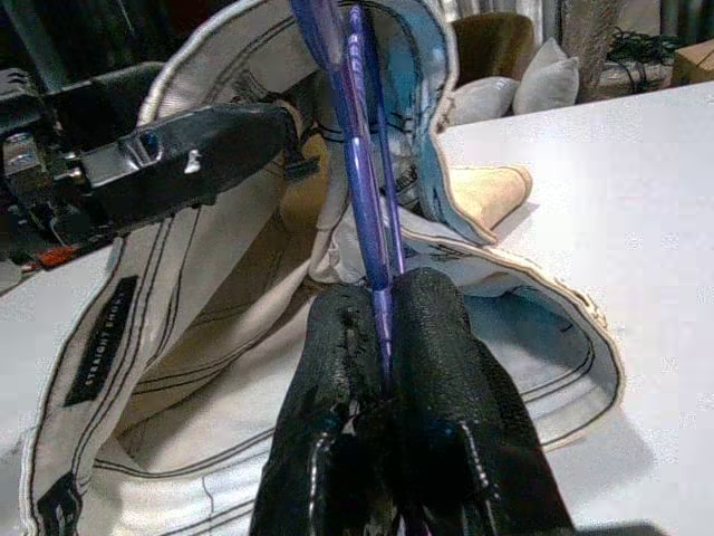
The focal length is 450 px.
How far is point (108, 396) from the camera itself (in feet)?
0.70

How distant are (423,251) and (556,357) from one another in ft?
0.34

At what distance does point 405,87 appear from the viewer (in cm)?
18.2

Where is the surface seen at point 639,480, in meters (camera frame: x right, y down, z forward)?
(0.123, 0.096, 0.197)

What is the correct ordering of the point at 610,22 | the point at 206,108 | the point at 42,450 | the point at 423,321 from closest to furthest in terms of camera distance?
1. the point at 423,321
2. the point at 206,108
3. the point at 42,450
4. the point at 610,22

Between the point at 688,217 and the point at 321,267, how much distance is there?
0.29 meters

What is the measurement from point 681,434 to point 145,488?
0.28 metres

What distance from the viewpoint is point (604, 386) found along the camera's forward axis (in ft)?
0.77

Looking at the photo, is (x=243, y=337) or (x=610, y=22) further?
(x=610, y=22)

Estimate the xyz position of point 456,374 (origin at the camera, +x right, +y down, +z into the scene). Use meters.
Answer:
(0.014, 0.016, 0.063)

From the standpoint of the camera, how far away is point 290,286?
0.31 m

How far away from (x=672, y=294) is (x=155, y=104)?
0.31 metres

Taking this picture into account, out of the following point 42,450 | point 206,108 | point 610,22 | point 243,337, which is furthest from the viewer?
point 610,22

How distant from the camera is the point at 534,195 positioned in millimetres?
441

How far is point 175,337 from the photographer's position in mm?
233

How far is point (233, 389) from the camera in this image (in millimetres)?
292

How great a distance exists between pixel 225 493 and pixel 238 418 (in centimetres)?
4.6

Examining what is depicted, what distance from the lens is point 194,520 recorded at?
22.7cm

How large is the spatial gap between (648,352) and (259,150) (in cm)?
23.8

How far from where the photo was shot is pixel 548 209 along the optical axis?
41.4 centimetres

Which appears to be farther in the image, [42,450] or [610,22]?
[610,22]

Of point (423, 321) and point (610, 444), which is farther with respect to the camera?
point (610, 444)

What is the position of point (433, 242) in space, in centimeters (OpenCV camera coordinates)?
(3.6, -0.9, 22.0)
